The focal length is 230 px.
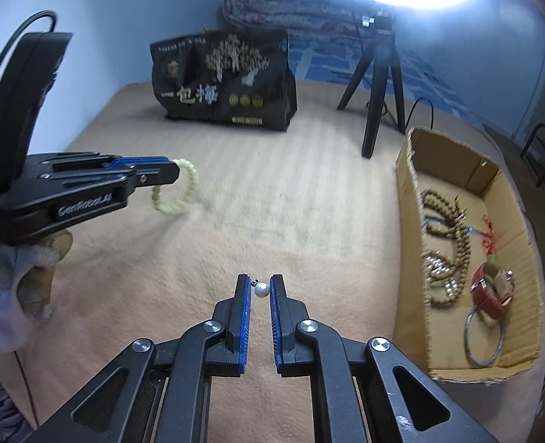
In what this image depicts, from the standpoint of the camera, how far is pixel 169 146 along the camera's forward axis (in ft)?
1.025

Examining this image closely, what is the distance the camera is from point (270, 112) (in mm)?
297

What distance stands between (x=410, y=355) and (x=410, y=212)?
12.3 cm

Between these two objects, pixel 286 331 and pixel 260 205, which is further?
pixel 260 205

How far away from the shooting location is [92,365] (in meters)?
0.141

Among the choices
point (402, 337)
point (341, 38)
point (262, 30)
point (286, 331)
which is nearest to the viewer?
point (286, 331)

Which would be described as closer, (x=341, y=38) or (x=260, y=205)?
(x=260, y=205)

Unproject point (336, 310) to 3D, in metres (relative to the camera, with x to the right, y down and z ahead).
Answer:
(0.054, 0.074, 0.178)

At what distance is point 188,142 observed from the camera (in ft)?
1.029

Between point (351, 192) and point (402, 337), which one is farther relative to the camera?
point (351, 192)

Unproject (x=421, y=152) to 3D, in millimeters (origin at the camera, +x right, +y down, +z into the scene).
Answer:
(192, -87, 244)

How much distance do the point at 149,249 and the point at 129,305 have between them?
6.3 centimetres

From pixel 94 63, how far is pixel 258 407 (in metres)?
0.721

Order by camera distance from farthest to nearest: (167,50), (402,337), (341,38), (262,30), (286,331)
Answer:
(341,38) > (167,50) > (262,30) > (402,337) > (286,331)

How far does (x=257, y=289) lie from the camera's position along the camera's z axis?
0.124 metres

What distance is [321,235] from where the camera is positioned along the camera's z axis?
22.0 centimetres

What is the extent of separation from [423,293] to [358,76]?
1.054 ft

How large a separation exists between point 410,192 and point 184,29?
92.8cm

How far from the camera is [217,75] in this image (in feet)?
0.930

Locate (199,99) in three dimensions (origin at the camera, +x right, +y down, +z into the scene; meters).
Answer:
(-0.112, -0.192, 0.314)

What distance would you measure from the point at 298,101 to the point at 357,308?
1.157 feet

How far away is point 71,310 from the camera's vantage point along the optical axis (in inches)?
6.67

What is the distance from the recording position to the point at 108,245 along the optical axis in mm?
216
